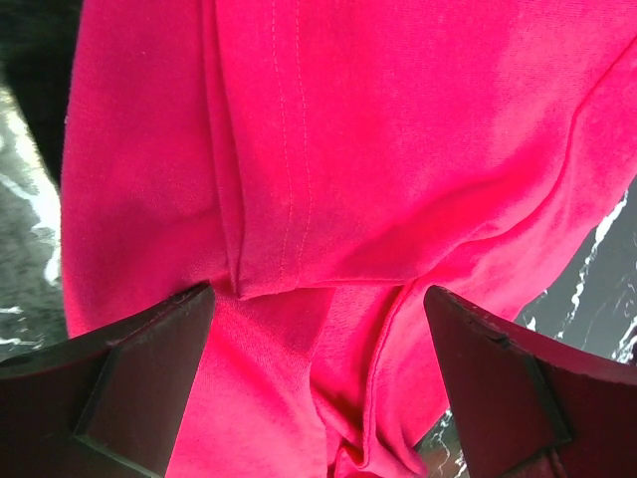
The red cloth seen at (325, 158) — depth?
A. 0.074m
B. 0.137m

B. 0.137m

